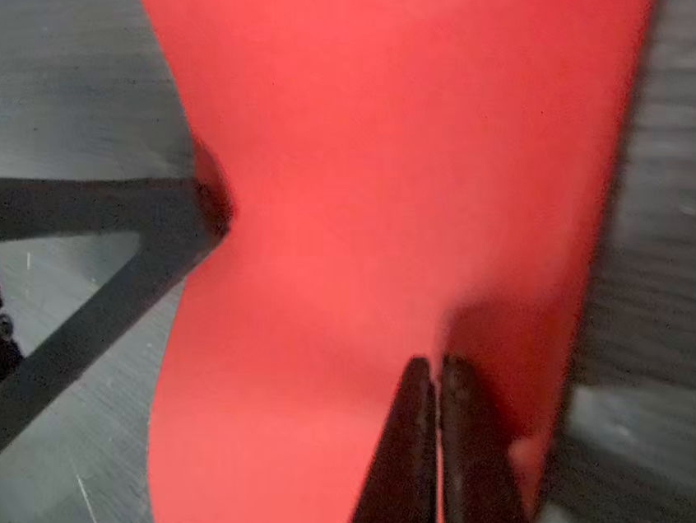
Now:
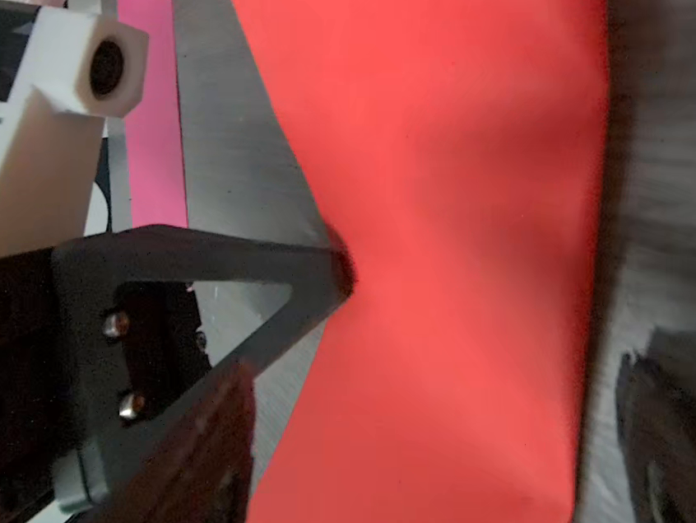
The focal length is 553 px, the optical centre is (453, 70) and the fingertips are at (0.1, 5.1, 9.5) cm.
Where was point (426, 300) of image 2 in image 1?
[353, 220]
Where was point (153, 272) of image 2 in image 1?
out of view
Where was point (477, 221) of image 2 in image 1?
[439, 111]
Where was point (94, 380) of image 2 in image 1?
out of view
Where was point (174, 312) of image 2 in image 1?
out of view
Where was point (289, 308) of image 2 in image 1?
[138, 263]
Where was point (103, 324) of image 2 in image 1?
out of view
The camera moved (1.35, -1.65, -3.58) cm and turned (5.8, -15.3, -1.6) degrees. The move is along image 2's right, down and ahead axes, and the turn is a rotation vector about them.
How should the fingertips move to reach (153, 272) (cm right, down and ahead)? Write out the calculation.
Same point in image 1: out of view, so can't triangulate
Estimated depth ≈ 16.0 cm
Right of the camera ≈ -8.7 cm
Down from the camera ≈ 5.4 cm
Offset = (right, down, depth) − fingertips = (-8.7, 5.4, 16.0) − (0.1, 5.1, 9.5) = (-8.8, 0.3, 6.5) cm
Would closing now pinch that exact spot? no
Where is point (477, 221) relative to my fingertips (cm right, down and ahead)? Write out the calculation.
Same point in image 1: (439, 111)
Lens distortion: small
Without the rotation = (439, 111) rotated by (-5.8, 15.3, 1.6) degrees = (588, 172)
Shift in x = 588 − 477 = 111 px
Pixels from centre = 588 − 453 = 135 px
Depth = (focal length × move right − pixels from centre × move ahead) ÷ shift = (553 × 1.35 − 135 × (-3.58)) ÷ 111 = (746.55 − (-483.3)) ÷ 111 = 1229.85 ÷ 111 = 11.1 cm
Right of the camera ≈ 0.5 cm
Down from the camera ≈ 2.8 cm
Offset = (right, down, depth) − fingertips = (0.5, 2.8, 11.1) − (0.1, 5.1, 9.5) = (0.4, -2.3, 1.6) cm
Would closing now pinch that exact spot? no
